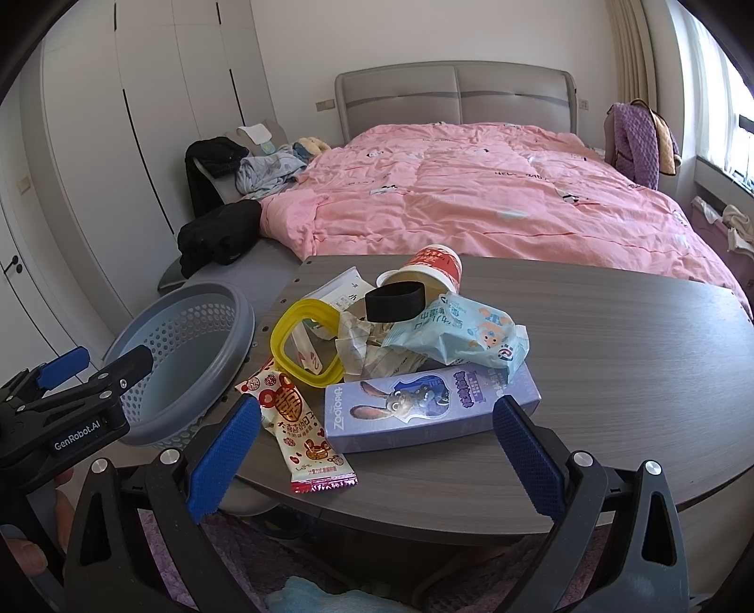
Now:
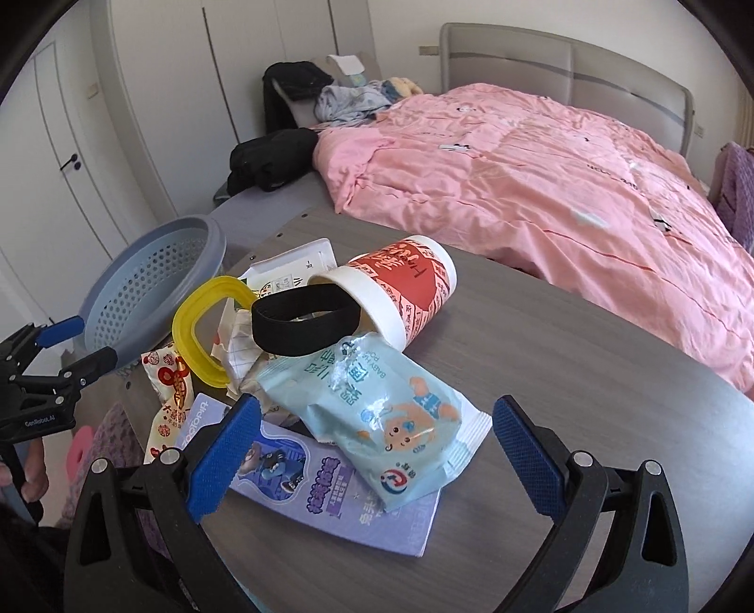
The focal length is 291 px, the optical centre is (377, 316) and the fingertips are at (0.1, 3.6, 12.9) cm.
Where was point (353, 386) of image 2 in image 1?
[456, 318]
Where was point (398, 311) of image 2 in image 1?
[450, 281]
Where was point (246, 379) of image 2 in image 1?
[366, 357]
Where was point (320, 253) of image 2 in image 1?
[357, 276]
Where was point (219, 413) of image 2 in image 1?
[356, 389]
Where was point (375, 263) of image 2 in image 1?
[424, 260]
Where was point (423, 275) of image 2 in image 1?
[450, 263]
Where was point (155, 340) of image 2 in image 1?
[223, 384]
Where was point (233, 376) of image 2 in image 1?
[357, 358]
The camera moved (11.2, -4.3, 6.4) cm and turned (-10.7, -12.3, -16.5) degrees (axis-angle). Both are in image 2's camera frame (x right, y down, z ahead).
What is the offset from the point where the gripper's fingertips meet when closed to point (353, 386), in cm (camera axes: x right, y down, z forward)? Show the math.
In image 1: (456, 318)
Lens distortion: small
With the camera's turn undone = (456, 318) rotated by (10.7, 12.3, 16.5) degrees = (533, 296)
Parallax in x = 533 - 353 = 180 px
Pixels from centre = 533 - 377 = 156 px
Depth = (focal length * move right - pixels from centre * move ahead) / parallax = (291 * 11.2 - 156 * 6.4) / 180 = (3259.2 - 998.4) / 180 = 2260.8 / 180 = 12.6 cm
Right of the camera = (x - centre x) * depth / focal length = (353 - 377) * 12.6 / 291 = -1.0 cm
Down from the camera = (y - centre y) * depth / focal length = (386 - 316) * 12.6 / 291 = 3.0 cm
Offset = (right, down, depth) - fingertips = (-1.0, 3.0, 12.6) - (0.1, 3.6, 12.9) = (-1.1, -0.6, -0.3) cm
Is that point where the fingertips would close? yes
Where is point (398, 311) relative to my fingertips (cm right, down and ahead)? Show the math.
In image 1: (450, 281)
Lens distortion: small
With the camera's turn undone = (450, 281) rotated by (10.7, 12.3, 16.5) degrees = (541, 254)
Parallax in x = 541 - 398 = 143 px
Pixels from centre = 541 - 377 = 164 px
Depth = (focal length * move right - pixels from centre * move ahead) / parallax = (291 * 11.2 - 164 * 6.4) / 143 = (3259.2 - 1049.6) / 143 = 2209.6 / 143 = 15.5 cm
Right of the camera = (x - centre x) * depth / focal length = (398 - 377) * 15.5 / 291 = 1.1 cm
Down from the camera = (y - centre y) * depth / focal length = (311 - 316) * 15.5 / 291 = -0.3 cm
Offset = (right, down, depth) - fingertips = (1.1, -0.3, 15.5) - (0.1, 3.6, 12.9) = (1.0, -3.9, 2.6) cm
Is that point where the fingertips would close? no
